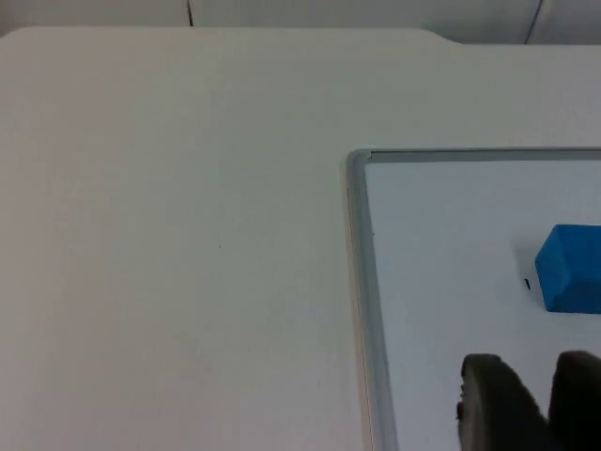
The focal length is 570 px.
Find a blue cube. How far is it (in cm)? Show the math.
Position in the image: (568, 258)
Opposite edges: (568, 225), (568, 311)
Span in the image = 311 - 225 = 86 px
Physical span ~ 6.6 cm
Depth = focal length * physical span / span in the image = 570 * 6.6 / 86 = 43.7 cm
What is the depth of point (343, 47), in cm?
64.5
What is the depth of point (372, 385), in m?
0.411
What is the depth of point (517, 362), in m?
0.425
